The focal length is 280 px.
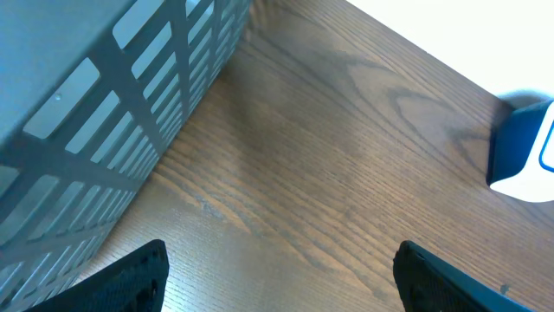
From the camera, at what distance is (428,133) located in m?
0.400

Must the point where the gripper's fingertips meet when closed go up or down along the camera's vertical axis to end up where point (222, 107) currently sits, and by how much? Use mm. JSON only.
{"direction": "up", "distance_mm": 93}

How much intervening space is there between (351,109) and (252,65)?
0.469 ft

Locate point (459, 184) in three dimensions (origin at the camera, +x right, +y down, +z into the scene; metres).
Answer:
(0.254, 0.040, 0.393)

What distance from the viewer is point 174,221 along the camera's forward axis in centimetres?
30.0

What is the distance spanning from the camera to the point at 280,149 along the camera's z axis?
1.129 ft

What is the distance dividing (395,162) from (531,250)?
0.241 meters

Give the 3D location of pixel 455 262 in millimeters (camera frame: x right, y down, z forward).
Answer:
(232, 140, 366)

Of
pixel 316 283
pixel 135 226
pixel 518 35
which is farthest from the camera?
pixel 518 35

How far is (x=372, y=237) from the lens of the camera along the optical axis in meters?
0.347

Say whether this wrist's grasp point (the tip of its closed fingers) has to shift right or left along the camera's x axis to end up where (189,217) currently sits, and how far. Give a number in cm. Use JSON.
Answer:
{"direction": "left", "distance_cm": 9.7}

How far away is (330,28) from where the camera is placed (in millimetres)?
399

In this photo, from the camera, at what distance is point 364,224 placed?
0.349 meters

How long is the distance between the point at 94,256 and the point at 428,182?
1.329 feet

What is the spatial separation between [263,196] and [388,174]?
0.169 m

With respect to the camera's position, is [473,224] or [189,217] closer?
[189,217]

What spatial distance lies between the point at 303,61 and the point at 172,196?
0.238 meters

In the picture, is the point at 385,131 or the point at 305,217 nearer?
the point at 305,217

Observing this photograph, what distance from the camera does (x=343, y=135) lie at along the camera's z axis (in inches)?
14.48

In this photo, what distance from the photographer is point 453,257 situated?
36.7 cm

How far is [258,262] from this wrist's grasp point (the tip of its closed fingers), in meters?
0.232

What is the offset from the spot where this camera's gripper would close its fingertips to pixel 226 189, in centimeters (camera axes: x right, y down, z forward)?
(-5.9, 0.4, 22.4)

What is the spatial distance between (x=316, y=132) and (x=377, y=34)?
0.621ft

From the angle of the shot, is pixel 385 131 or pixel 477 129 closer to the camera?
pixel 385 131

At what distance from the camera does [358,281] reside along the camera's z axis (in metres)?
0.332

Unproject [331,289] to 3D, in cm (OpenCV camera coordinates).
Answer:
(6.0, 15.4, 32.2)

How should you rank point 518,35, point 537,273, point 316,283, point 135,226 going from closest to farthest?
point 135,226 → point 316,283 → point 518,35 → point 537,273
